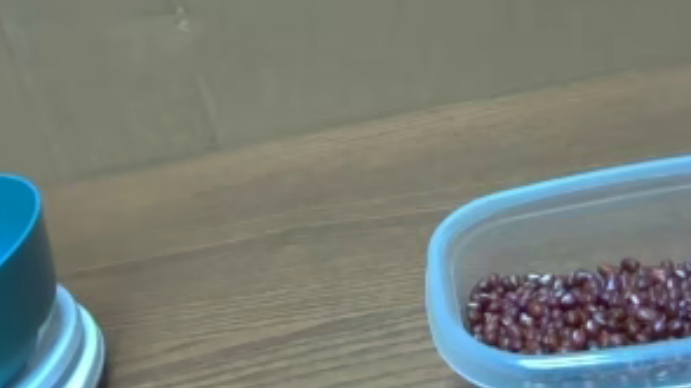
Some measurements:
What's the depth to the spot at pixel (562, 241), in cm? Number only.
34.6
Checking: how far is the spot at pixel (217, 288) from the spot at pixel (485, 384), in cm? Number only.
24.1
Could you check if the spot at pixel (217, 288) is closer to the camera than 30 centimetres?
no
